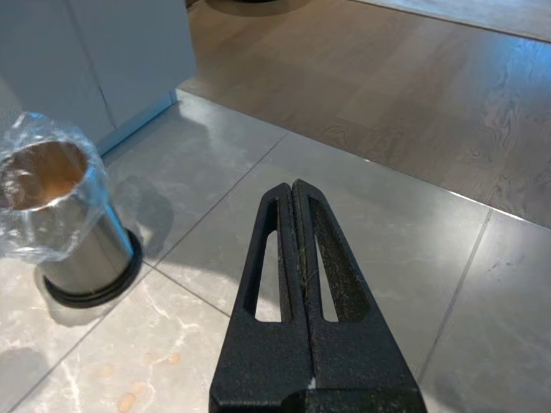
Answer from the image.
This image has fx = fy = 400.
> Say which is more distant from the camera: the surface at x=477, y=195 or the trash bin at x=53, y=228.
Probably the surface at x=477, y=195.
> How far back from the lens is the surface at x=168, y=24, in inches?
Roughly 42.9 inches.
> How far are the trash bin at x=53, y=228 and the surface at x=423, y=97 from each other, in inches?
Approximately 46.6 inches.
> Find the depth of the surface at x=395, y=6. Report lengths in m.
It's about 1.808 metres away.
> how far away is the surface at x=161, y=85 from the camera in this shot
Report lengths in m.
Close to 1.157 metres.
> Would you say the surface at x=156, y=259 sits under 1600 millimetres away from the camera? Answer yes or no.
Yes.
